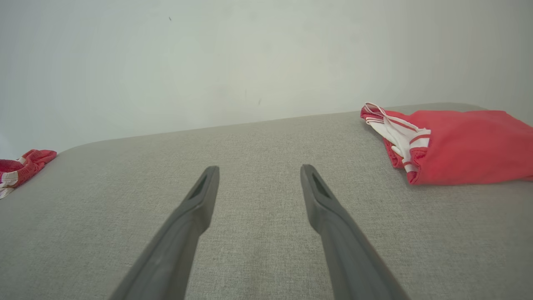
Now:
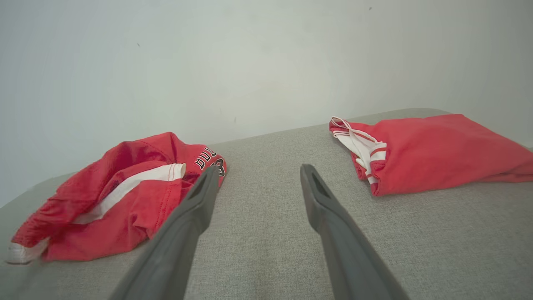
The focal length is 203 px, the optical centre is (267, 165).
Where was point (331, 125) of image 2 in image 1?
[364, 111]
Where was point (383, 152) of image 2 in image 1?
[426, 139]
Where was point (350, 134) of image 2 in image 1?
[385, 121]
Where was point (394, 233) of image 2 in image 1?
[431, 222]
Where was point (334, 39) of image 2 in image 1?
[372, 23]
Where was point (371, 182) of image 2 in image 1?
[408, 170]
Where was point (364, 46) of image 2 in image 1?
[404, 32]
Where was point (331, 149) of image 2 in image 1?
[362, 136]
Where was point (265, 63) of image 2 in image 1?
[297, 44]
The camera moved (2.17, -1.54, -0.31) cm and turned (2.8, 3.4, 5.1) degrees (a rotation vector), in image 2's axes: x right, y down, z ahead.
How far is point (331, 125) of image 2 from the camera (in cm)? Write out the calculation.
Match in image 1: (364, 111)
Lens distortion: small
Without the rotation = (364, 111) rotated by (-2.8, -3.4, -5.1) degrees = (344, 115)
Parallax in x = 344 - 331 = 13 px
Pixels from centre = 344 - 267 = 77 px
Depth = (focal length × move right - pixels from centre × move ahead) / parallax = (203 × 2.17 - 77 × (-0.31)) / 13 = (440.51 - (-23.87)) / 13 = 464.38 / 13 = 35.7 cm
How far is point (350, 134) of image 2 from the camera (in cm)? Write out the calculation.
Match in image 1: (385, 121)
Lens distortion: small
Without the rotation = (385, 121) rotated by (-2.8, -3.4, -5.1) degrees = (365, 123)
Parallax in x = 365 - 350 = 15 px
Pixels from centre = 365 - 267 = 98 px
Depth = (focal length × move right - pixels from centre × move ahead) / parallax = (203 × 2.17 - 98 × (-0.31)) / 15 = (440.51 - (-30.38)) / 15 = 470.89 / 15 = 31.4 cm
